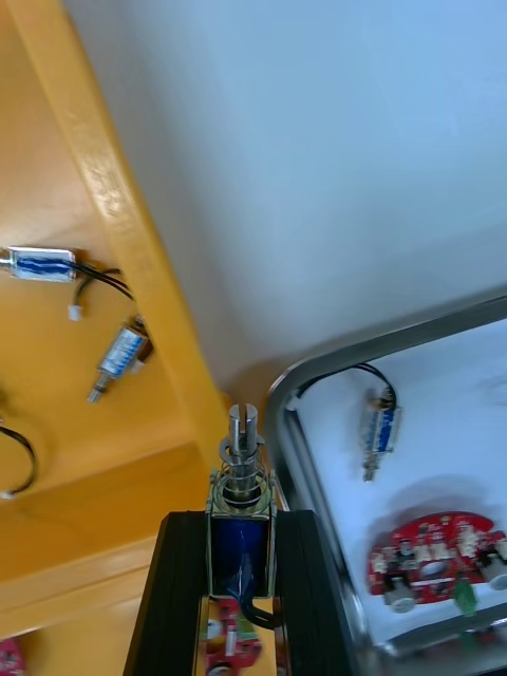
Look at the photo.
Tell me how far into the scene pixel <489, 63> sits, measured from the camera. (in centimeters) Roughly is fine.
20 centimeters

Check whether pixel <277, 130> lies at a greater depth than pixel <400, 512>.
no

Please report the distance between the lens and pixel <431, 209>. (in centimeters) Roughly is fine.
22 centimeters

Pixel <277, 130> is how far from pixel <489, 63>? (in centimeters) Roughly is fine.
11 centimeters

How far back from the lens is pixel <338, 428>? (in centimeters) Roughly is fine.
25 centimeters

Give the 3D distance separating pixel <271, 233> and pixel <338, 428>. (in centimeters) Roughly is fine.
12 centimeters

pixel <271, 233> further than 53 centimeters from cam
no

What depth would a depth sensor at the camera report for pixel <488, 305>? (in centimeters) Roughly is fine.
20 centimeters

